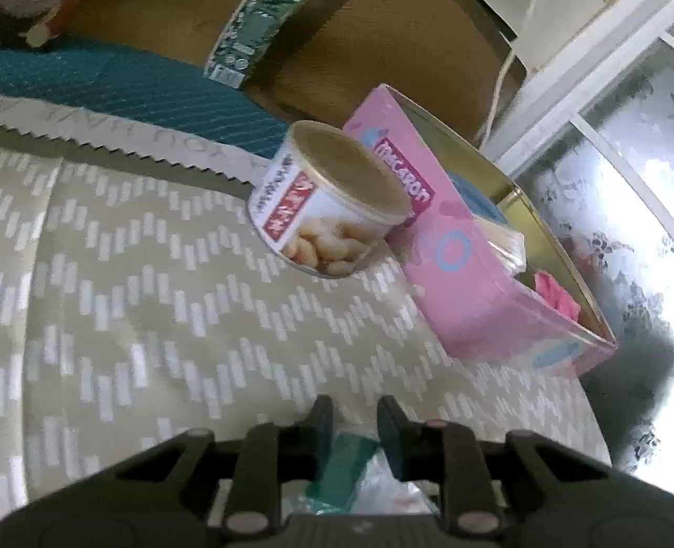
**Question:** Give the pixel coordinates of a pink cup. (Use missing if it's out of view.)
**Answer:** missing

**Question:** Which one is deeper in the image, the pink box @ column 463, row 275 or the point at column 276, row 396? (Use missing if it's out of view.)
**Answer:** pink box @ column 463, row 275

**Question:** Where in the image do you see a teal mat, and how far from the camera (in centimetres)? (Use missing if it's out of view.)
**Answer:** column 107, row 88, 22 centimetres

